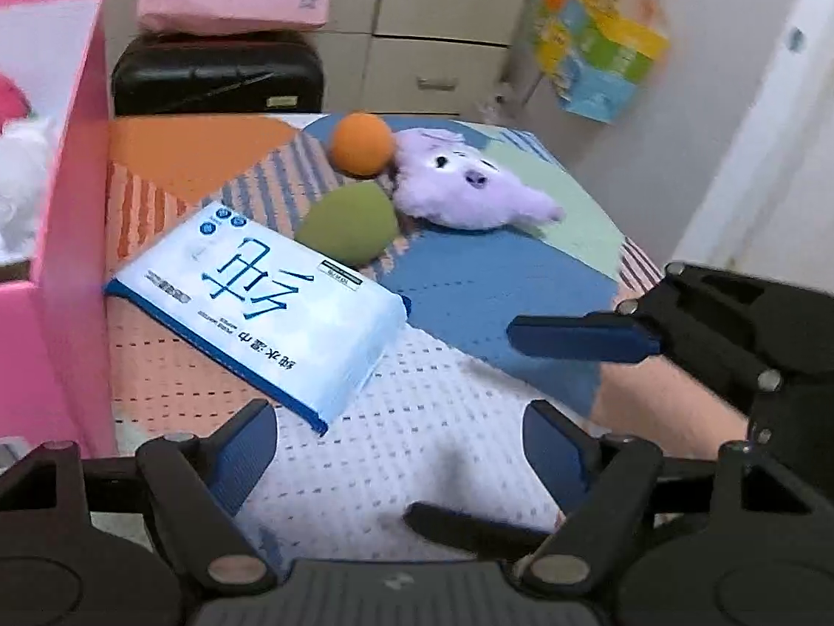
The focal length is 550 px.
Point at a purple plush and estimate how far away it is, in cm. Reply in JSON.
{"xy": [448, 183], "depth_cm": 30.8}
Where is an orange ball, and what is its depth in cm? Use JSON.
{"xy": [361, 143], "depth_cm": 34.1}
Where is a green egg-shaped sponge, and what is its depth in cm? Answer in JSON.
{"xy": [349, 226], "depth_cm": 27.2}
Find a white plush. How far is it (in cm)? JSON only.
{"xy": [17, 160], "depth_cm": 22.3}
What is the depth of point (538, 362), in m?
0.266
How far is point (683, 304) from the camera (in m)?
0.182
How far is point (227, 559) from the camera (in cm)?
6.0
